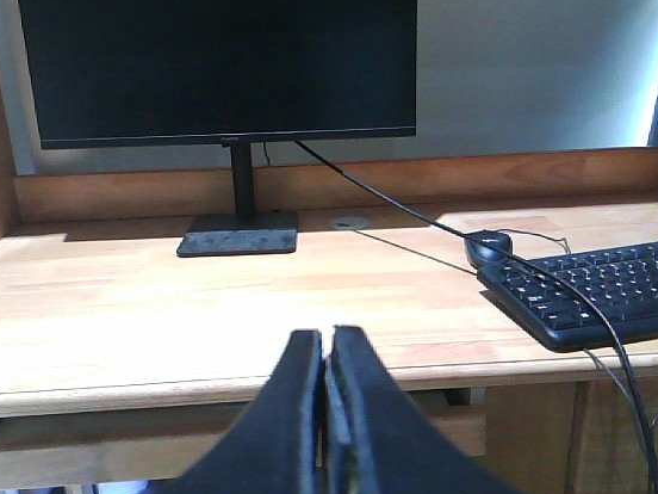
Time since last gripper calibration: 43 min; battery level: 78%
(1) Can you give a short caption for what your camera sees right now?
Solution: A computer setup on a wooden desk
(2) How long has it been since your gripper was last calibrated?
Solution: 43 minutes
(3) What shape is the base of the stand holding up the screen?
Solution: Flat and rectangular
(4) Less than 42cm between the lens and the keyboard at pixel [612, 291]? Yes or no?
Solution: No.
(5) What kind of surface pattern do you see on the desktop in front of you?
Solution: The desktop has a light wood grain.
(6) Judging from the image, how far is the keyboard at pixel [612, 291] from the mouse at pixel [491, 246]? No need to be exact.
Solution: Best guess: 16cm.
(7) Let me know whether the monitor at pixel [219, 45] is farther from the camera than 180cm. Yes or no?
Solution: No.
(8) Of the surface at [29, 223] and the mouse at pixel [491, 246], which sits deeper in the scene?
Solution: the surface at [29, 223]
